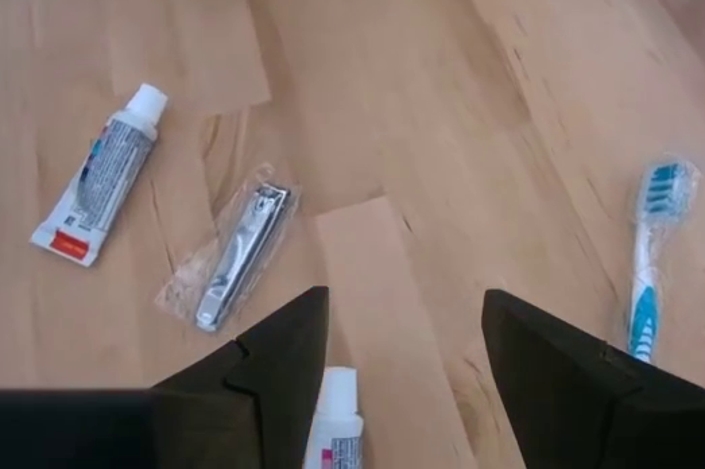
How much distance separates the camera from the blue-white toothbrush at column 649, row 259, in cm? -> 21 centimeters.
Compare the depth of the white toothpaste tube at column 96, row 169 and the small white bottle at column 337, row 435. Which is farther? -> That's the white toothpaste tube.
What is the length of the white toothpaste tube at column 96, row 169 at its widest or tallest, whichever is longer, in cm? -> 10 centimeters, roughly.
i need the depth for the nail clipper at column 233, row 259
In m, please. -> Close to 0.22 meters.
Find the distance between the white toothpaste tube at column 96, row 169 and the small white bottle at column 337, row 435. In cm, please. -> Roughly 18 centimeters in a straight line.
